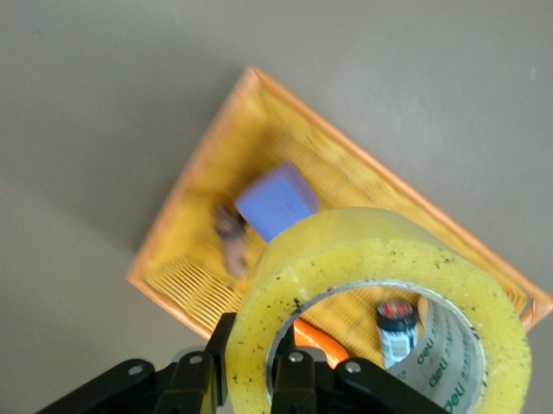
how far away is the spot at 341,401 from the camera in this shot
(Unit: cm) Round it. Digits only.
11
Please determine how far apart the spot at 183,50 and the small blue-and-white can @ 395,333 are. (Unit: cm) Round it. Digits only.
41
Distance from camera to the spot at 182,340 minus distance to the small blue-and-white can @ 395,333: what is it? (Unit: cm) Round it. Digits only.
10
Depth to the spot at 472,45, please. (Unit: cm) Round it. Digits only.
34
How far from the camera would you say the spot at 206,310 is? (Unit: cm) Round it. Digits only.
41
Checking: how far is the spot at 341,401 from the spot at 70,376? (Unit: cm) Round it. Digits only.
59
